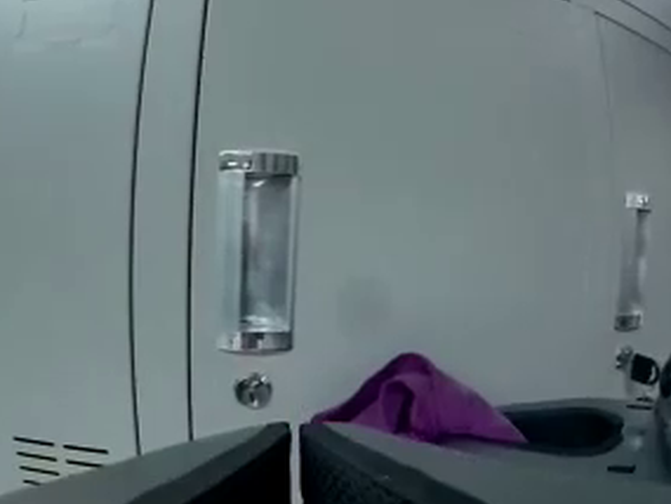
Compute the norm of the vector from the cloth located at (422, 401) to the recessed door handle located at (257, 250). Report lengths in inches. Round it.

5 inches.

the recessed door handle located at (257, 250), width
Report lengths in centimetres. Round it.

4 centimetres.

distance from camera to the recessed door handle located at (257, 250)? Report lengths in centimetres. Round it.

18 centimetres.

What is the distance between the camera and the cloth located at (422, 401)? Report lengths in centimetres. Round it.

17 centimetres.

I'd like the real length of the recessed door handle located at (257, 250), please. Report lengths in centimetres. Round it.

11 centimetres.

